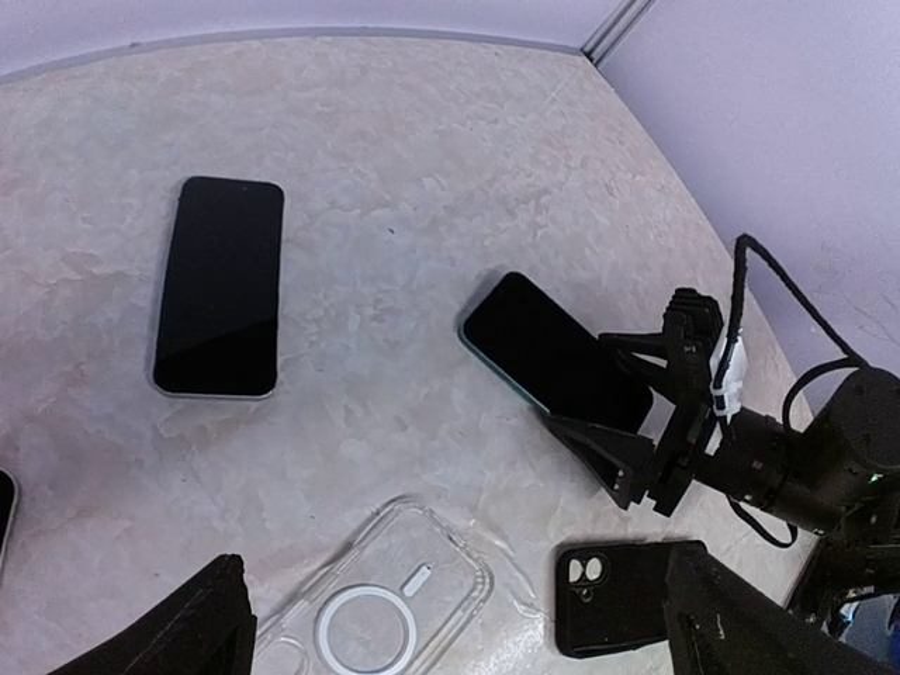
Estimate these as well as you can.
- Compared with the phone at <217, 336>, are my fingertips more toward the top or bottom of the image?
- The fingertips are nearer the bottom of the image than the phone at <217, 336>.
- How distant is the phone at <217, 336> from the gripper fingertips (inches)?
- Distance is 8.5 inches.
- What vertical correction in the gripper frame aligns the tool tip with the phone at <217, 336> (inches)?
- The gripper should go 1.0 inches down.
